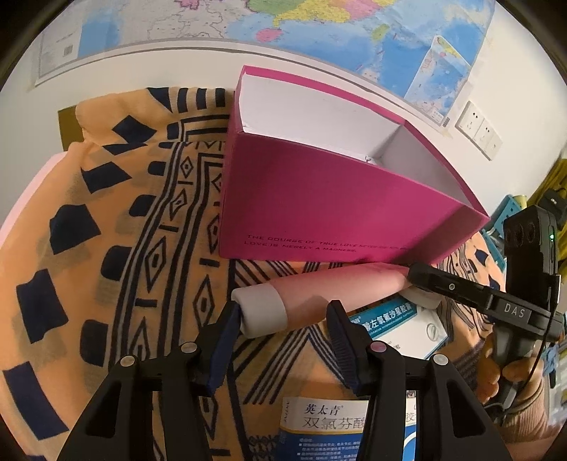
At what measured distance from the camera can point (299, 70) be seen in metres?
0.264

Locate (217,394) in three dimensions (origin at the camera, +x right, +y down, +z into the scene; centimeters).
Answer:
(-4.1, 8.7, 10.8)

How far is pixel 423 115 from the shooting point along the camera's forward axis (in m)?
0.328

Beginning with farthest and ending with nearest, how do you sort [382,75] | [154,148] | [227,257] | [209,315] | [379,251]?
[382,75] → [154,148] → [379,251] → [227,257] → [209,315]

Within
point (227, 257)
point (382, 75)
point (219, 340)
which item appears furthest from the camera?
point (382, 75)

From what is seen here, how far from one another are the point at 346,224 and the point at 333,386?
11.7 cm

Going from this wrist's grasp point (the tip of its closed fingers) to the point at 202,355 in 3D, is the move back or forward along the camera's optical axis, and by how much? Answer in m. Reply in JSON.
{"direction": "back", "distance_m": 0.057}

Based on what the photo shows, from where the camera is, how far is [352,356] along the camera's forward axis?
73 mm

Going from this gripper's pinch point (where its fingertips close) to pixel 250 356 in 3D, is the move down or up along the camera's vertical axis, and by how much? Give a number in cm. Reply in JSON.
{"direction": "down", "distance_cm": 3.4}

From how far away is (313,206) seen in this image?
0.133 meters

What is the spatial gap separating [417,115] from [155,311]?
0.524 metres

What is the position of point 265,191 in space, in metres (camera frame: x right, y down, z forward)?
(-0.010, -0.032, 0.118)

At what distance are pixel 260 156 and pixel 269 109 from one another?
24.3cm

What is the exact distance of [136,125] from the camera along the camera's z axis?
0.249m

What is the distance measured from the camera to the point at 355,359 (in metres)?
0.071

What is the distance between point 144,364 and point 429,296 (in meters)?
0.216

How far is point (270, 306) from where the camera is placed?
0.391ft

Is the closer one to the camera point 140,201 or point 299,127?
point 140,201

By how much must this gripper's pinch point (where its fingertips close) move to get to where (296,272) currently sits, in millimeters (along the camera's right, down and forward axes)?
(10, -16, 53)

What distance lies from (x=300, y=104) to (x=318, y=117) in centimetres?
3.8

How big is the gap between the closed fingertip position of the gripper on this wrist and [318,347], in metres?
0.046

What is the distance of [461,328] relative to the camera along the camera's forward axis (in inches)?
7.72

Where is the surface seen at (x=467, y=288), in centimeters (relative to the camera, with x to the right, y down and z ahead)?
(13.0, 2.7, 11.5)

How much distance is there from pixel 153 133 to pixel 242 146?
0.294 m

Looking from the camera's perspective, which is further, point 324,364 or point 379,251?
point 379,251

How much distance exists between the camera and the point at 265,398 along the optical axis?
4.52 inches

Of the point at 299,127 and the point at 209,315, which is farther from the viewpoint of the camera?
the point at 299,127
